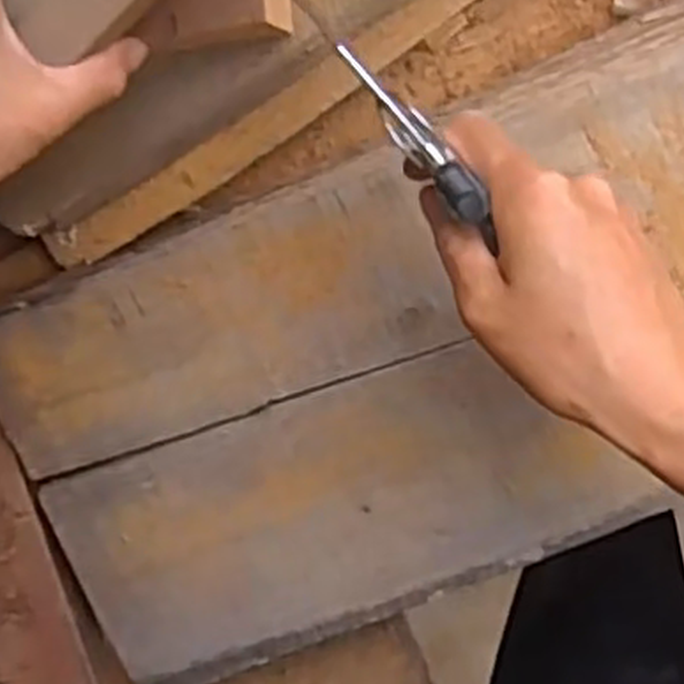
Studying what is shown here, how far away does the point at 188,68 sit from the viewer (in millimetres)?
473

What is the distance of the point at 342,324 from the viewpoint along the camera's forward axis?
0.506 m

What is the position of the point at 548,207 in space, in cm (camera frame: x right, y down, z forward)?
(7.0, -4.6, 33.5)

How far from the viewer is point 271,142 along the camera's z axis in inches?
19.87

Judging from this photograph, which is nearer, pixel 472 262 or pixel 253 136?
pixel 472 262

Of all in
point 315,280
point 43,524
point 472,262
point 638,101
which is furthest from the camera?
point 43,524

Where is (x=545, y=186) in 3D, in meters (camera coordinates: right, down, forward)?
(0.069, -0.053, 0.336)

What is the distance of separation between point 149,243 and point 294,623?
0.208 meters

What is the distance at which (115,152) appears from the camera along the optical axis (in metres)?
0.490

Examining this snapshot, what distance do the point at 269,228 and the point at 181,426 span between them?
11.2cm

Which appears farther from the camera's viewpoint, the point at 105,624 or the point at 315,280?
the point at 105,624

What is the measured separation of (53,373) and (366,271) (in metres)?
0.167

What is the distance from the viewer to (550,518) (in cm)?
50.3

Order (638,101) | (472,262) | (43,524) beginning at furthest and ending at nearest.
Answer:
(43,524) > (638,101) > (472,262)

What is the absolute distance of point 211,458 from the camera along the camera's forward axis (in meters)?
0.534

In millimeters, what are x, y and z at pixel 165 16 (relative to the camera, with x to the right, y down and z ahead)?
(-75, -139, 427)

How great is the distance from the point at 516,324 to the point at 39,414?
0.288 meters

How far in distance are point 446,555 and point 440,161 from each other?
23.8 cm

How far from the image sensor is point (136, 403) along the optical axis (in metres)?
0.527

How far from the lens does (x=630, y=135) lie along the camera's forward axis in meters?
0.459

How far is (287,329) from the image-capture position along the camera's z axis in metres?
0.511

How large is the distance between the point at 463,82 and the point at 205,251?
0.156 m

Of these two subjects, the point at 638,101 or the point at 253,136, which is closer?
the point at 638,101
